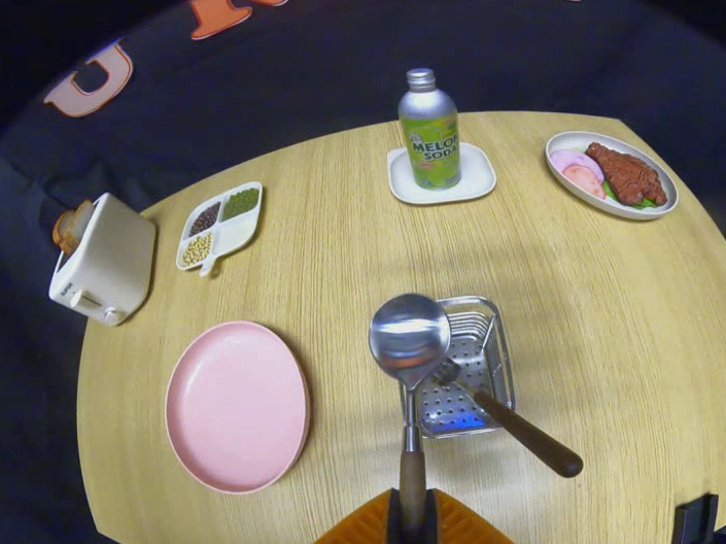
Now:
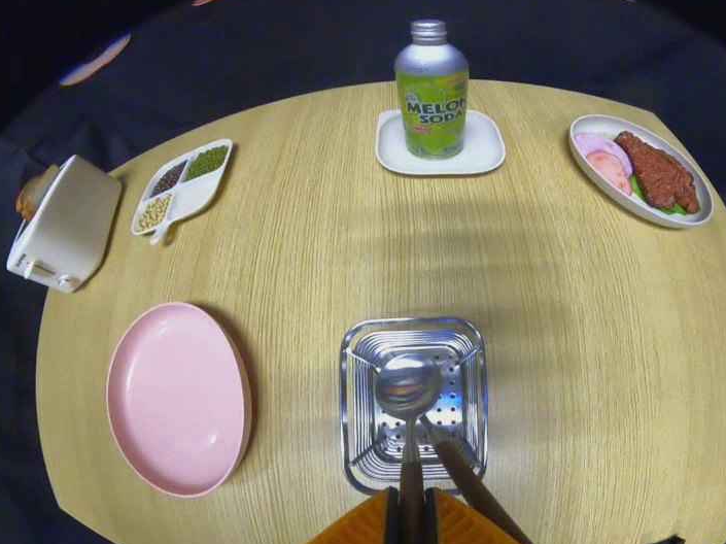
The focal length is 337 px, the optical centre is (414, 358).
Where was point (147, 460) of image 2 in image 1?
[203, 464]
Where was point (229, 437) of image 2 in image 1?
[288, 435]
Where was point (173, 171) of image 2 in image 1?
[208, 212]
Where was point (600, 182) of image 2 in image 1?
[577, 192]
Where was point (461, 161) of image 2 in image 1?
[461, 188]
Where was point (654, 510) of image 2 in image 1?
[680, 468]
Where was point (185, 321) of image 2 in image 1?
[247, 336]
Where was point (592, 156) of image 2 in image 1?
[568, 169]
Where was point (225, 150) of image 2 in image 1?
[256, 192]
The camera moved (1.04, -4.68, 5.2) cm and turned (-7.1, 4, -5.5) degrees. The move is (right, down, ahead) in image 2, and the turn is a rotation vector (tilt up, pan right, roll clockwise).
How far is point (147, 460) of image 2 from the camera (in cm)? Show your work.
In image 1: (203, 464)
Lens distortion: too large to triangulate
Estimated depth ≈ 25.9 cm
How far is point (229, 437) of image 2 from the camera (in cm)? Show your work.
In image 1: (288, 435)
Lens distortion: too large to triangulate
Estimated depth ≈ 25.7 cm
